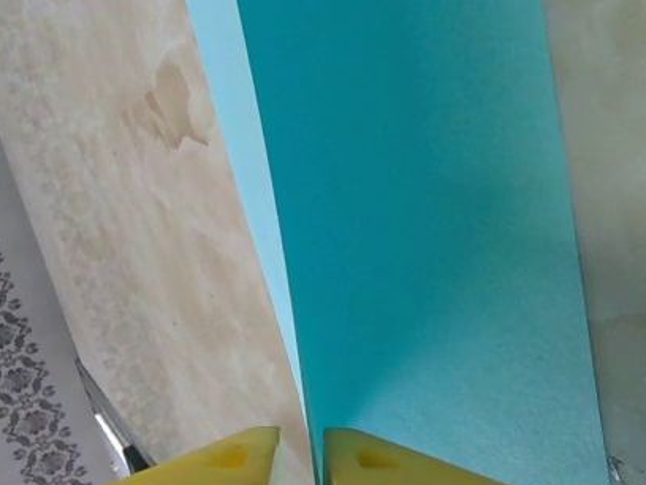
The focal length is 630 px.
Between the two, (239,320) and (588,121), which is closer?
(588,121)

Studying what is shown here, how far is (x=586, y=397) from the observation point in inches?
3.73

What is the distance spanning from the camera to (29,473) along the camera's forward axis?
0.74 m

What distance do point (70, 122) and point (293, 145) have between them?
26.1 cm

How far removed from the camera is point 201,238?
0.21 meters

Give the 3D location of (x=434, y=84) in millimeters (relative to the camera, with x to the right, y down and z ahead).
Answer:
(16, -22, 87)

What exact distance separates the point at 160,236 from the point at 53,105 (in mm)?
147

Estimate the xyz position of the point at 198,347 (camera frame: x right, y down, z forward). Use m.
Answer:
(-0.054, 0.046, 0.270)

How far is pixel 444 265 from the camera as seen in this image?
0.10 metres

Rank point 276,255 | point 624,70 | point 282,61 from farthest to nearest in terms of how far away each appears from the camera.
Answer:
1. point 276,255
2. point 282,61
3. point 624,70

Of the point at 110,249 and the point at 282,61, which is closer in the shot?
the point at 282,61

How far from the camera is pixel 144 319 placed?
34.2 centimetres

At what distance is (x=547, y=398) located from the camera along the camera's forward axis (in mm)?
98

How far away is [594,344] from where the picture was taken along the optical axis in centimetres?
9.2

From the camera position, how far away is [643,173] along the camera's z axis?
76mm

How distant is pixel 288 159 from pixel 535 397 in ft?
0.18

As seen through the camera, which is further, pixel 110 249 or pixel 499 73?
pixel 110 249

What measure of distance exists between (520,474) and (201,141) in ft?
0.41

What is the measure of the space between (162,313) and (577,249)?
0.810ft

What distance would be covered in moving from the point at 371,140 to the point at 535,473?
6.1 centimetres

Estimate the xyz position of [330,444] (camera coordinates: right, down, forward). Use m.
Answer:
(0.001, 0.027, 0.085)

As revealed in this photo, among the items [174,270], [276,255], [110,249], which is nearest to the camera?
[276,255]

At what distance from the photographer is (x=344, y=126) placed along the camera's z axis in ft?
0.32
